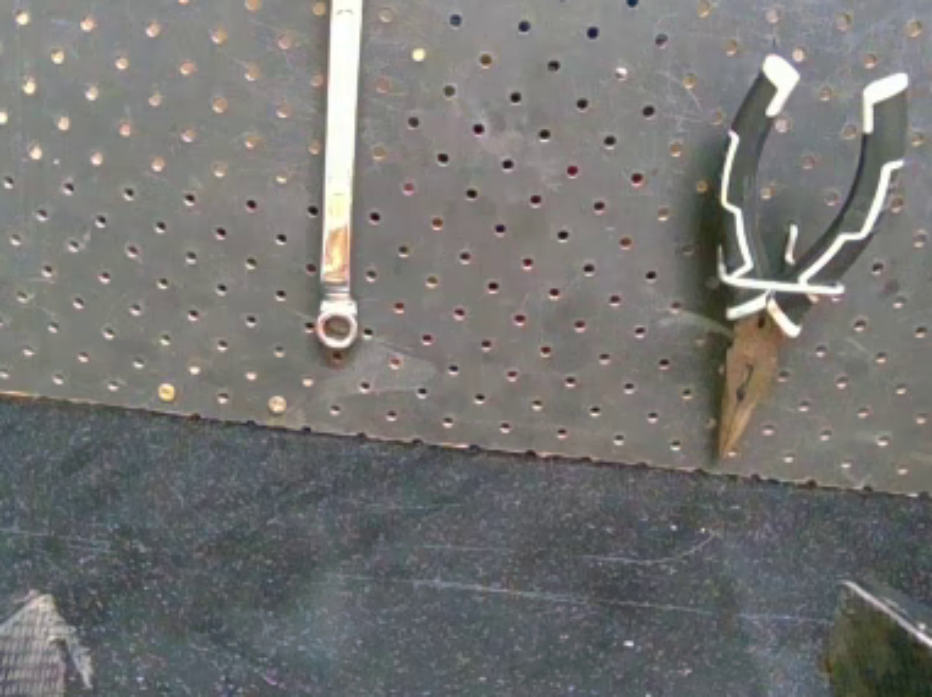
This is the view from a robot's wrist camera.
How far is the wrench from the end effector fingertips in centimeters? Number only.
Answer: 25.9
